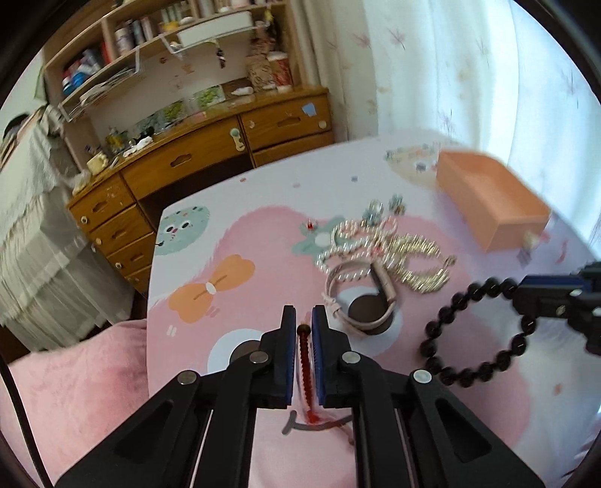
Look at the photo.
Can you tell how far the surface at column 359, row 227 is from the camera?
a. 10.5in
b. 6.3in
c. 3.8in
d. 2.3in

a.

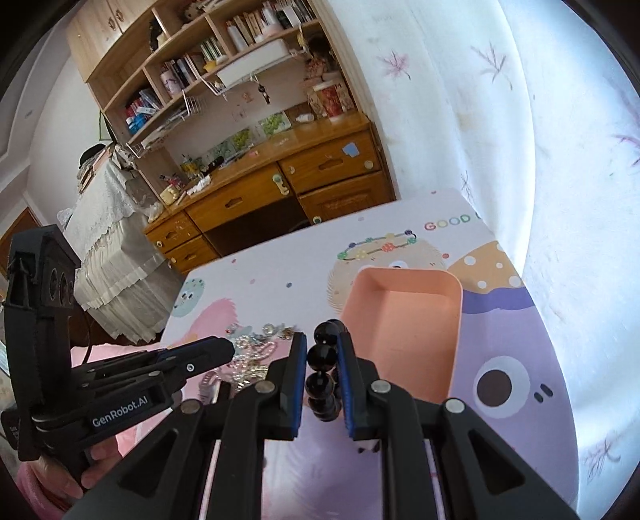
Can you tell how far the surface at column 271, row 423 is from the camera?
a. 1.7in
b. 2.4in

b.

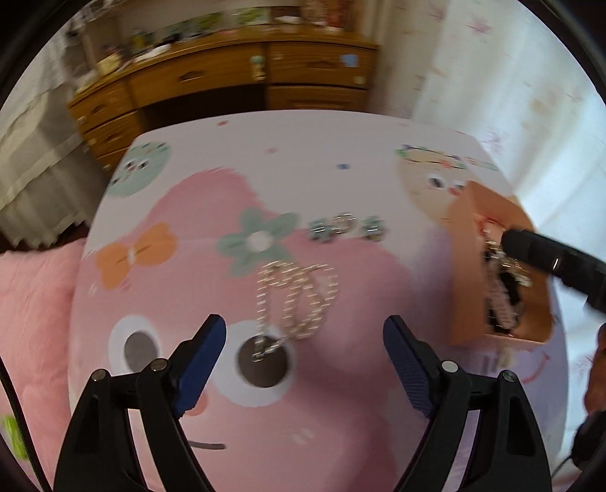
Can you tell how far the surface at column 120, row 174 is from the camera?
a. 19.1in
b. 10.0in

b.

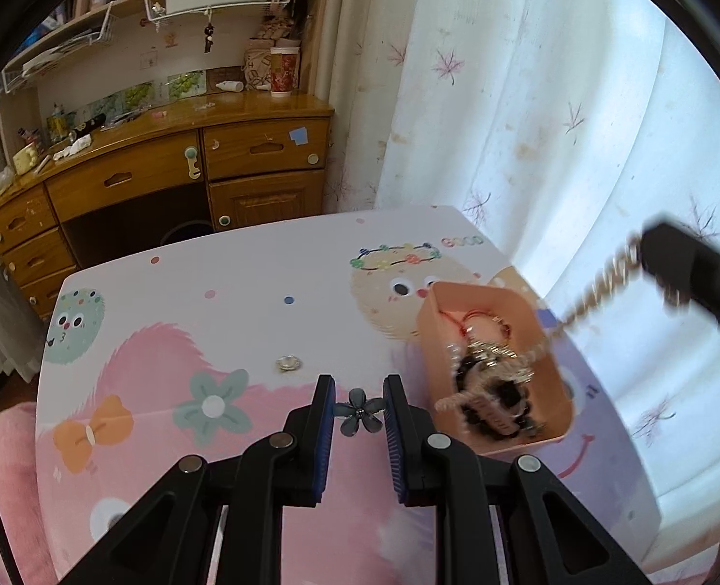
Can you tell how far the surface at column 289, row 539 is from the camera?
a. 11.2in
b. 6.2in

b.

